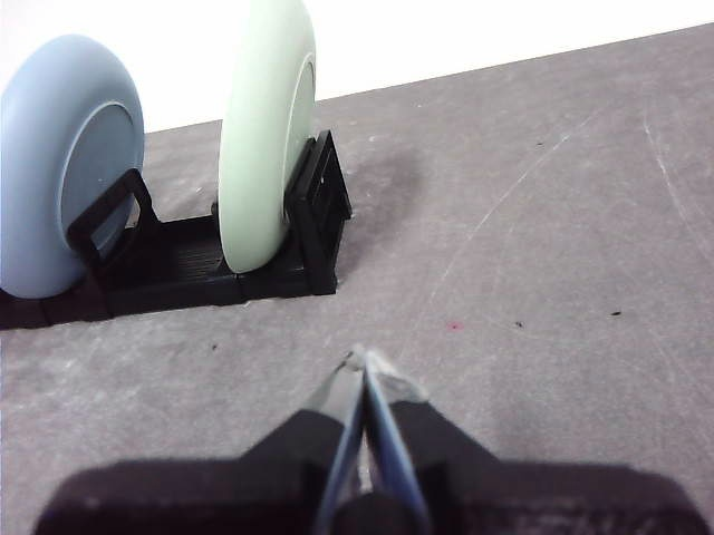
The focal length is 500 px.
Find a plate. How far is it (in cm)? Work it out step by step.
Position in the image: (73, 122)
Opposite edges: (71, 36), (71, 284)
Span in pixels = 284 - 36 = 248 px
Physical span: about 17.4 cm
Depth = focal length * physical span / span in pixels = 500 * 17.4 / 248 = 35.1 cm
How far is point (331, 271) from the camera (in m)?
0.355
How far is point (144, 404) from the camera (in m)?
0.305
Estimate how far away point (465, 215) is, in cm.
40.0
